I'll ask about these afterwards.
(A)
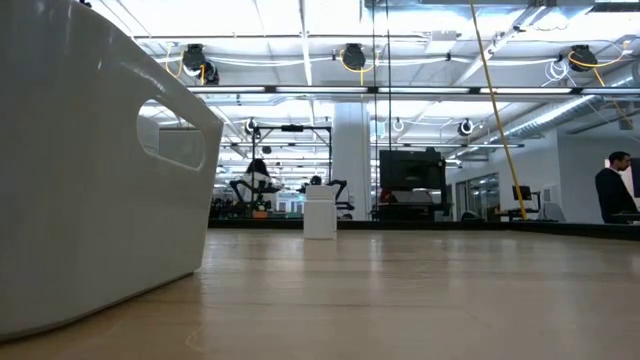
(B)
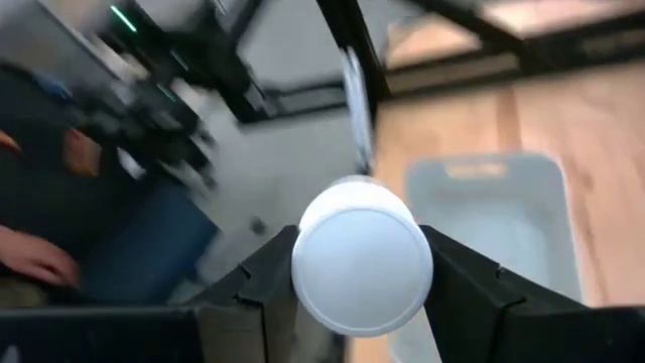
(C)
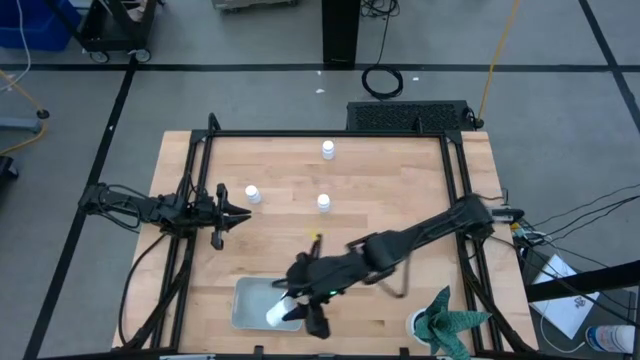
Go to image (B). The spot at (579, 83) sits 0.395 m from the camera.
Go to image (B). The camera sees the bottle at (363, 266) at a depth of 0.084 m.
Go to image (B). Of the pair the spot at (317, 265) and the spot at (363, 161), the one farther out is the spot at (363, 161).
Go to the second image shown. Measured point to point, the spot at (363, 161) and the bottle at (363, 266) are 0.389 m apart.
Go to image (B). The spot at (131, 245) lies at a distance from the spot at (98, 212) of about 0.143 m.
